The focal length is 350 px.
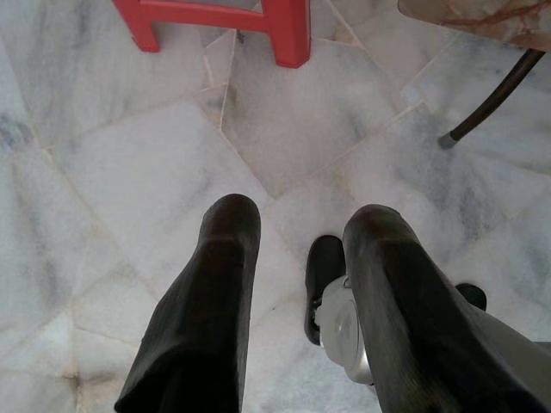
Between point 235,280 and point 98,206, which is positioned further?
point 98,206

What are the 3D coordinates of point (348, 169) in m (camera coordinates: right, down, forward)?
(0.131, -0.066, 0.647)

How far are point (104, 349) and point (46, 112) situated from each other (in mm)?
471

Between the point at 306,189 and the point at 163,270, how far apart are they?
1.008ft

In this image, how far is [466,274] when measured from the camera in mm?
633

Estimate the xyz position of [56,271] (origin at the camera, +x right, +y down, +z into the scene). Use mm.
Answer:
(-422, 128, 664)

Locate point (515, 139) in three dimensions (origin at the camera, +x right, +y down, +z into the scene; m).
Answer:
(0.438, -0.119, 0.638)

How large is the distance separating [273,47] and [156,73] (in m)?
0.24

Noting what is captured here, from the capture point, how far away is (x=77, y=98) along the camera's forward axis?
2.220 feet

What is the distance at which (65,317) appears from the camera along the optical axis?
2.163 ft

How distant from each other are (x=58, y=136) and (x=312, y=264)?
21.37 inches

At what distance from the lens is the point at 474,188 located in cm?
63.8

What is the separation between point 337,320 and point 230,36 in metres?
0.56

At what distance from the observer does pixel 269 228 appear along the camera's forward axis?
64.6 cm

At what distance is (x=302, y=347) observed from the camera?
0.63m

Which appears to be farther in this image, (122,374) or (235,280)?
(122,374)

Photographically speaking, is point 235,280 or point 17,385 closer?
point 235,280

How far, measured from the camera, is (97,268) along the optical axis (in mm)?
660

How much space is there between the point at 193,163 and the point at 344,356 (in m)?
0.46

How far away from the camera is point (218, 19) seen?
537 mm

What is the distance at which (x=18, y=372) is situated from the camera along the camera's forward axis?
0.66 m
